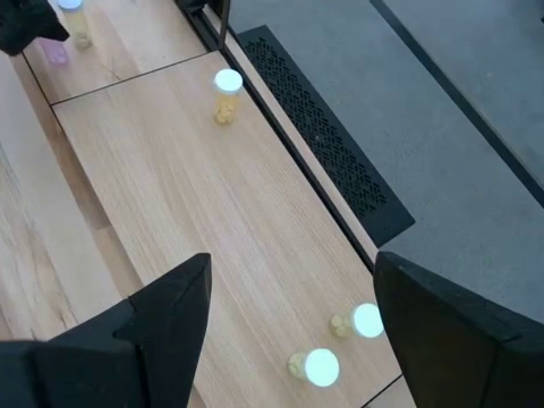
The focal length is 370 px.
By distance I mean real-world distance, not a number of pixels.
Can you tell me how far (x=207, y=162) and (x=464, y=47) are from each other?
2.043 m

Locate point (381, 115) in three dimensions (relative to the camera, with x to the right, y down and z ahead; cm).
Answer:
(48.4, -39.6, 165.2)

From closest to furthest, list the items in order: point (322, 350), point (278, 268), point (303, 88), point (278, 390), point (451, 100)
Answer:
point (322, 350) → point (278, 390) → point (278, 268) → point (303, 88) → point (451, 100)

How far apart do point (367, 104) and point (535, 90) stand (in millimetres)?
979

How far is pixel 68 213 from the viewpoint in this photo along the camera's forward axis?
0.379 meters

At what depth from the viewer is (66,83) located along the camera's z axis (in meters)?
0.435

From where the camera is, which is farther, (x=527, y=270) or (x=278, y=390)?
(x=527, y=270)

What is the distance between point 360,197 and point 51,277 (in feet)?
1.974

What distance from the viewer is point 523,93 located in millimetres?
1899

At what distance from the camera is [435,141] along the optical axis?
1.659m

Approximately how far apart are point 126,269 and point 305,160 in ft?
0.777

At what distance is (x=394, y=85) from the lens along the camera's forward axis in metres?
1.739

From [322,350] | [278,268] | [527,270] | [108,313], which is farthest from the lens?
[527,270]

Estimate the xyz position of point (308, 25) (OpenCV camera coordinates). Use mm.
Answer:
(176, -861, 1780)

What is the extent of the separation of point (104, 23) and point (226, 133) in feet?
0.811

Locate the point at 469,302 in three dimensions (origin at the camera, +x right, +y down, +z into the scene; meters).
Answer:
(0.039, 0.020, 0.074)

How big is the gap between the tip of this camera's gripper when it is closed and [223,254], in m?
0.254

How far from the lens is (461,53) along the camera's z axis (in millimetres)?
1922

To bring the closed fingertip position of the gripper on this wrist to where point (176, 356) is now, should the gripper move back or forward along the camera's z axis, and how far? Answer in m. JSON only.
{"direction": "back", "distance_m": 0.034}

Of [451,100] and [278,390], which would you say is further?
[451,100]

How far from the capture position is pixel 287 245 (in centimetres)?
37.2

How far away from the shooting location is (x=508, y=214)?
158.3 centimetres

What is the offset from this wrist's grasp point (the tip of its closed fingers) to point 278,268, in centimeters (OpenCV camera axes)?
(-0.2, 4.4, 25.2)

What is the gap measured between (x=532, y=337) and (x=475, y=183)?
176.5 cm

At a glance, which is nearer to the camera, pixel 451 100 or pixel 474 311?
pixel 474 311

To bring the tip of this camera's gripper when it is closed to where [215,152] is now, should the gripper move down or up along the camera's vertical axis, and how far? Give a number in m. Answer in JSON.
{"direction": "up", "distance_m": 0.075}

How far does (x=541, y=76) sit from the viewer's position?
1979mm
